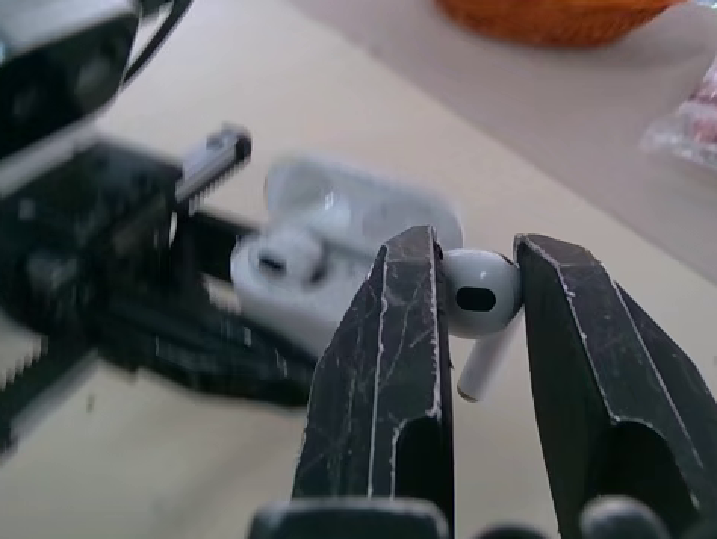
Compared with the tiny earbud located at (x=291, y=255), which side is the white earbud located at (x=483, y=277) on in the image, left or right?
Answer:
Right.
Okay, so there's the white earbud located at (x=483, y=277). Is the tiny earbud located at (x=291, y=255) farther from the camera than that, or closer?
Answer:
Farther.
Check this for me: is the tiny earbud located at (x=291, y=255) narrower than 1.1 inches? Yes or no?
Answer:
Yes.
